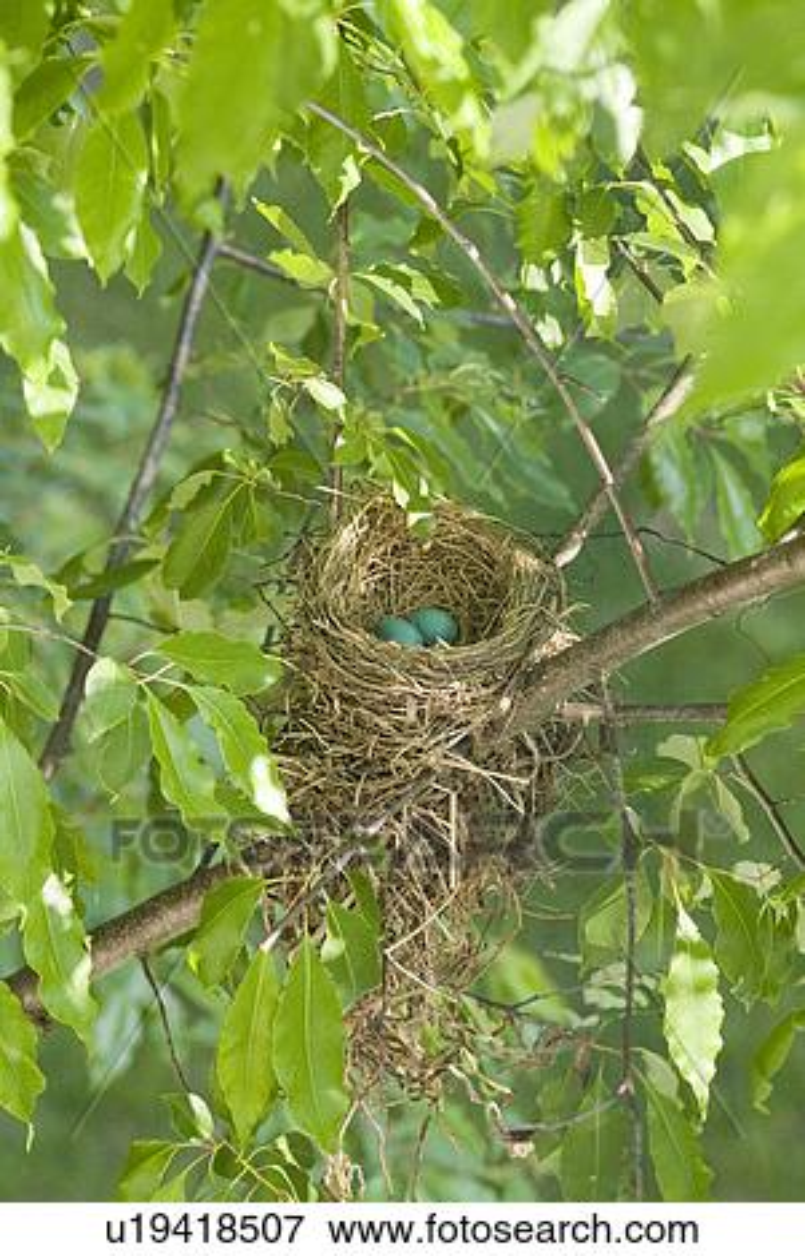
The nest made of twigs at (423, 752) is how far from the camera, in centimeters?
165.7 cm

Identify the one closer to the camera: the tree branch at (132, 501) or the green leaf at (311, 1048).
The green leaf

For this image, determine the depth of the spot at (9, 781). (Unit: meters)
1.403 m

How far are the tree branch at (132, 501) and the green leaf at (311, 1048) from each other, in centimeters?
57.4 cm

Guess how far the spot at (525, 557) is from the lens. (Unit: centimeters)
180.6 cm

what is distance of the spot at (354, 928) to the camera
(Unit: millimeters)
1565 mm

